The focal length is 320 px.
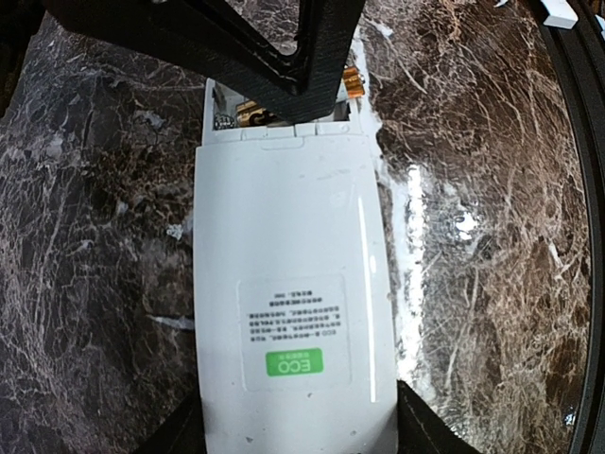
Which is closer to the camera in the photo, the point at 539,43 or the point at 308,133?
the point at 308,133

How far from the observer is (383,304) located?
0.275 ft

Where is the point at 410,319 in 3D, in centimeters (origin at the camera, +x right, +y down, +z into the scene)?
(3.9, 3.0, 10.1)

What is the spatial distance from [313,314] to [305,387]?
20 mm

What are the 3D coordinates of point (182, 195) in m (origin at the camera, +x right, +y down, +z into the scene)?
(-0.039, -0.012, 0.110)

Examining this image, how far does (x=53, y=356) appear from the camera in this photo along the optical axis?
0.098 meters

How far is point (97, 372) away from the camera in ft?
0.319

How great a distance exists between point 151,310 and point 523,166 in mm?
155

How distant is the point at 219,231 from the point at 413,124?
0.270 feet

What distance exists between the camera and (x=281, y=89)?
83 mm

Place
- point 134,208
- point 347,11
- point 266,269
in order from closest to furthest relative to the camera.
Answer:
point 347,11
point 266,269
point 134,208

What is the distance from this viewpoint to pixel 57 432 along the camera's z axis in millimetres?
91

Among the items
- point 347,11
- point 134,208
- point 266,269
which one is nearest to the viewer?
point 347,11

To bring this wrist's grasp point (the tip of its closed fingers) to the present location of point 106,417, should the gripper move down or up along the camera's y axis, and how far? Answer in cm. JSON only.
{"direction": "down", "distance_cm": 1.7}

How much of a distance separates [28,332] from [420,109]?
0.609 feet

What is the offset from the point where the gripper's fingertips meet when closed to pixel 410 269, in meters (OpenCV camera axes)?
(0.037, -0.040, 0.012)

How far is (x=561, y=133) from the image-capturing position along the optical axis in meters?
0.115

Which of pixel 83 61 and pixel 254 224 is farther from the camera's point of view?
pixel 83 61

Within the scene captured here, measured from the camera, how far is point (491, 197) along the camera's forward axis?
10.9 cm

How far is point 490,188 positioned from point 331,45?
8.3 centimetres

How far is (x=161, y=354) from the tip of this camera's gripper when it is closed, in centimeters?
5.0

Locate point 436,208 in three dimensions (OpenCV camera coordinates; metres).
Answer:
(0.051, -0.007, 0.108)

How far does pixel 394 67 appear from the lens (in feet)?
0.395

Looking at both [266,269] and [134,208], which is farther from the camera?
[134,208]

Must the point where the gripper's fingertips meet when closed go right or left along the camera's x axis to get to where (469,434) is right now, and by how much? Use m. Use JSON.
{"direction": "right", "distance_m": 0.038}

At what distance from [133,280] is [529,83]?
0.643 ft

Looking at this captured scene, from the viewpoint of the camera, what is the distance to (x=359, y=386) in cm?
7.8
